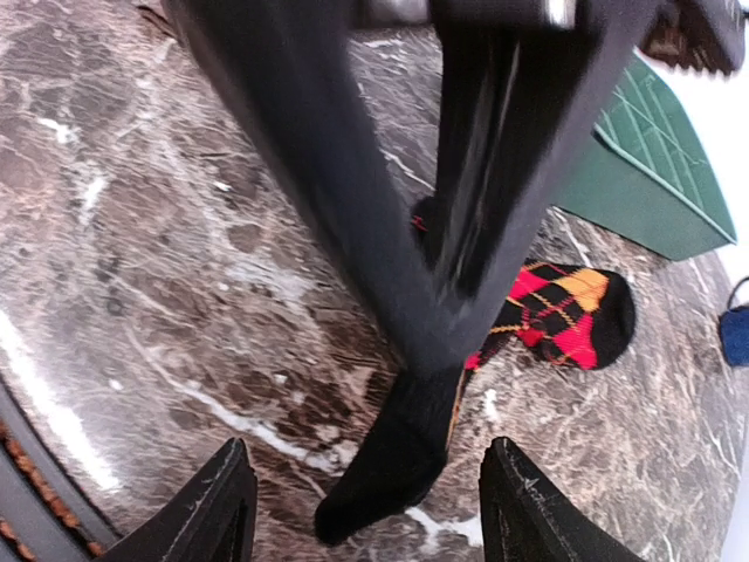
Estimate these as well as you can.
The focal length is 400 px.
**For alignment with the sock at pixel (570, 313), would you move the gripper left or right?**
right

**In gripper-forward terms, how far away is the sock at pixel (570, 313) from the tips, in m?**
0.140

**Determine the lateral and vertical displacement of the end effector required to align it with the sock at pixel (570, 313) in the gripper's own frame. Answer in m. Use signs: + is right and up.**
(0.131, -0.032)

